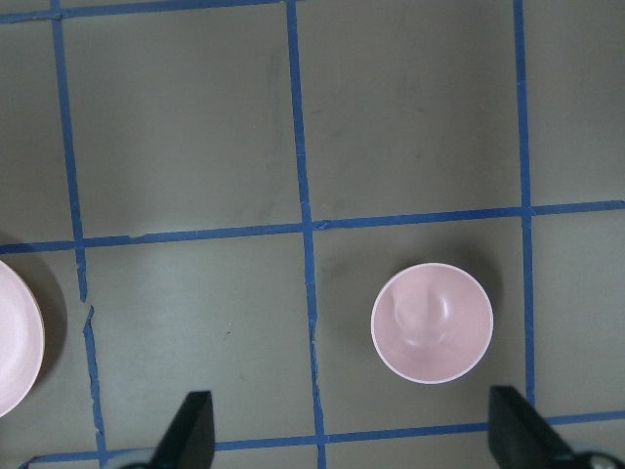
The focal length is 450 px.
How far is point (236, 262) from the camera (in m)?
0.482
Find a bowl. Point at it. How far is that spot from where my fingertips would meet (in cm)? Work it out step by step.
Where the fingertips would meet: pixel (348, 399), depth ≈ 16.0 cm
Bowl: pixel (433, 310), depth ≈ 48.1 cm
Ahead = object depth - fingertip depth = 48.1 - 16.0 = 32.1 cm
Right of the fingertips ≈ 11.4 cm
Down from the fingertips ≈ 2.1 cm
Distance = √(ahead² + right² + down²) = √(32.1² + 11.4² + 2.1²) = 34.1 cm
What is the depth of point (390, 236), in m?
0.482
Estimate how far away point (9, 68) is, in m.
0.461
